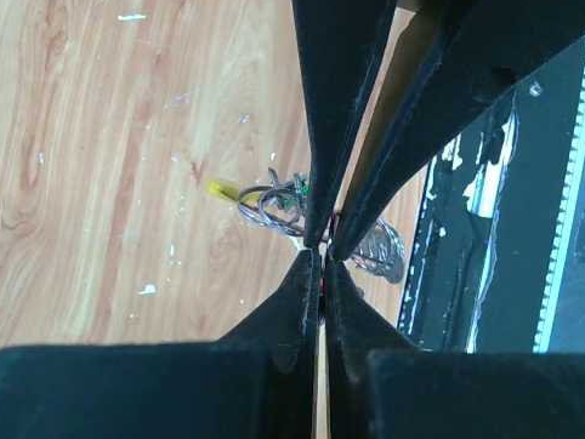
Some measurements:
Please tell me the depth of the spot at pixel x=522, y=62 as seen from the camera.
3.2 inches
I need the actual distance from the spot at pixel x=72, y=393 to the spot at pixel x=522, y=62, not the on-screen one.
3.3 inches
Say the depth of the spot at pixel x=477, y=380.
1.3 inches
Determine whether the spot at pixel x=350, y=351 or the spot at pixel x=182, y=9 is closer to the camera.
the spot at pixel x=350, y=351
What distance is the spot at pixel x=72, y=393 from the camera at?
1.3 inches
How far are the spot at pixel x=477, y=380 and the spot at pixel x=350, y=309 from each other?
2.5 inches
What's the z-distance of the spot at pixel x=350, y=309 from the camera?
3.8 inches
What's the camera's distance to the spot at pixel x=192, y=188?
17.2 inches
